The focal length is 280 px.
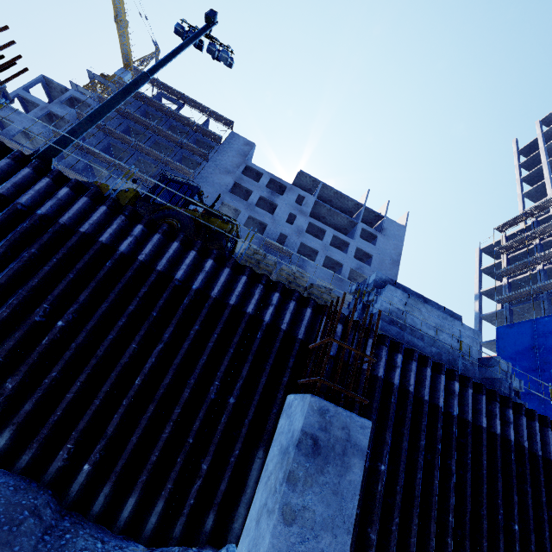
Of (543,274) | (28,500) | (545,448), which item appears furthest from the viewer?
(543,274)

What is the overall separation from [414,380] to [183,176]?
3697 cm

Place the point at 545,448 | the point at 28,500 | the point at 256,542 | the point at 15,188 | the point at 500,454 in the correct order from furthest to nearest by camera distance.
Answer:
the point at 545,448 > the point at 500,454 > the point at 15,188 > the point at 28,500 > the point at 256,542

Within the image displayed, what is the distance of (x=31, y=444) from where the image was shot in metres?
4.96

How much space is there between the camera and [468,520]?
6.73m

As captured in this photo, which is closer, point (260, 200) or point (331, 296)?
point (331, 296)

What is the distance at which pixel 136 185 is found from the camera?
34.5 metres

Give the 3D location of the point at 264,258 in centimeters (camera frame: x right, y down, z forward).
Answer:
(-41, -62, 961)

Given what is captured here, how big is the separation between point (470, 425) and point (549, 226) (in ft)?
124

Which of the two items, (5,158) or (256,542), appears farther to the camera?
(5,158)

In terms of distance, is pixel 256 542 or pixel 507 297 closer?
pixel 256 542

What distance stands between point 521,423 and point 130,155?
4277cm

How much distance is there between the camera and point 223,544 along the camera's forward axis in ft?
17.1

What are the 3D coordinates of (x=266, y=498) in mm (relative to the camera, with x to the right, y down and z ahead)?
(-80, 1798, 2234)

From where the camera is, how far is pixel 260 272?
357 inches

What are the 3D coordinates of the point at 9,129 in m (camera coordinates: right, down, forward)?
(-31.00, -17.03, 32.16)

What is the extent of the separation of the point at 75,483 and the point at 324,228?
38768 millimetres

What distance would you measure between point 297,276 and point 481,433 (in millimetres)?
6880

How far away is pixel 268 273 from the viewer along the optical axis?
9.00 m

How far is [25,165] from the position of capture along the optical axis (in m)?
7.04

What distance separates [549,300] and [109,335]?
41.5 meters

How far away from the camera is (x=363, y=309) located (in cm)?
1059

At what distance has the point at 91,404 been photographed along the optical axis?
5.44 metres
